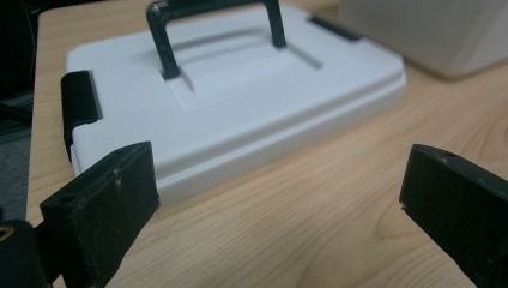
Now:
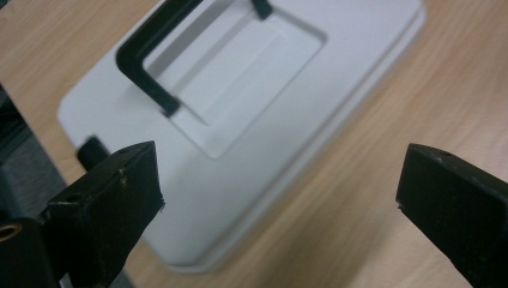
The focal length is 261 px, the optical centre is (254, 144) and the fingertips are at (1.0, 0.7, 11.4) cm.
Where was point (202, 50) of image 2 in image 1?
[218, 48]
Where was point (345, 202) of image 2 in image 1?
[299, 197]
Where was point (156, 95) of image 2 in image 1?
[164, 52]
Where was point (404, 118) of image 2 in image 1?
[377, 148]
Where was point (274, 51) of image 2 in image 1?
[277, 66]
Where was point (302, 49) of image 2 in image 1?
[299, 70]
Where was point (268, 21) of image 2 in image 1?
[281, 52]
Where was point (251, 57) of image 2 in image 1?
[255, 62]
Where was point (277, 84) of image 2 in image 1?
[268, 83]
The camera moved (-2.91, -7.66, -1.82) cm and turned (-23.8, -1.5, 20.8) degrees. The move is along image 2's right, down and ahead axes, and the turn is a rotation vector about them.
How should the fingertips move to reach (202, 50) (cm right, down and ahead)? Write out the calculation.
Same point in image 1: (218, 48)
Lens distortion: small
Without the rotation = (218, 48) rotated by (23.8, 1.5, -20.8) degrees = (152, -77)
Shift in y = -77 − 50 = -127 px
Pixels from centre = -77 − 144 = -221 px
Depth = (focal length × move down − pixels from centre × move ahead) ÷ shift = (261 × (-7.66) − (-221) × (-1.82)) ÷ (-127) = (-1999.26 − 402.22) ÷ (-127) = -2401.48 ÷ (-127) = 18.9 cm
Right of the camera = (x − centre x) × depth ÷ focal length = (202 − 254) × 18.9 ÷ 261 = -3.8 cm
Down from the camera = (y − centre y) × depth ÷ focal length = (50 − 144) × 18.9 ÷ 261 = -6.8 cm
From the fingertips = (right, down, depth) − fingertips = (-3.8, -6.8, 18.9) − (1.0, 0.7, 11.4) = (-4.8, -7.5, 7.5) cm
If I closed now, would that point be between the fingertips? no
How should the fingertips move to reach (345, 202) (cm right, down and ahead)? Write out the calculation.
Same point in image 1: (299, 197)
Lens distortion: small
Without the rotation = (299, 197) rotated by (23.8, 1.5, -20.8) degrees = (303, 68)
Shift in y = 68 − 202 = -134 px
Pixels from centre = 68 − 144 = -76 px
Depth = (focal length × move down − pixels from centre × move ahead) ÷ shift = (261 × (-7.66) − (-76) × (-1.82)) ÷ (-134) = (-1999.26 − 138.32) ÷ (-134) = -2137.58 ÷ (-134) = 16.0 cm
Right of the camera = (x − centre x) × depth ÷ focal length = (345 − 254) × 16.0 ÷ 261 = 5.6 cm
Down from the camera = (y − centre y) × depth ÷ focal length = (202 − 144) × 16.0 ÷ 261 = 3.6 cm
From the fingertips = (right, down, depth) − fingertips = (5.6, 3.6, 16.0) − (1.0, 0.7, 11.4) = (4.6, 2.9, 4.6) cm
If I closed now, would that point be between the fingertips? no
